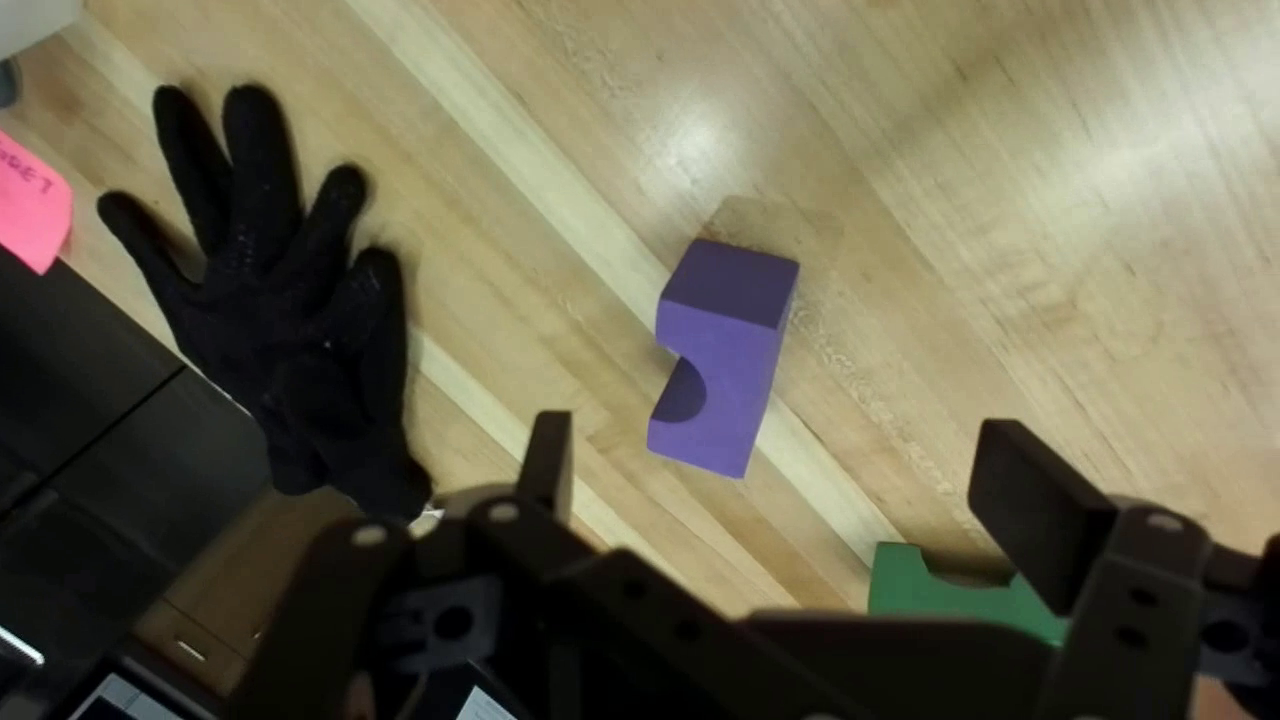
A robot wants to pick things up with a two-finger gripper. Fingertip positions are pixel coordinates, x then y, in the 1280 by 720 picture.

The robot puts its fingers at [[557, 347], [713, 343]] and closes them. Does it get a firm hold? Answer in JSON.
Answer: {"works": false, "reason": "finger_hits_object"}

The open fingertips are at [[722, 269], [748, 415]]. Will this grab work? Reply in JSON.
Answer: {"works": false, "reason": "too_narrow"}

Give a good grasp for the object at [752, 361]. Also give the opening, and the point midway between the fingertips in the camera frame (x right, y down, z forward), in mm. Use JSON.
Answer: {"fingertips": [[633, 327], [837, 370]], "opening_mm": 78, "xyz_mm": [33, -5, 269]}

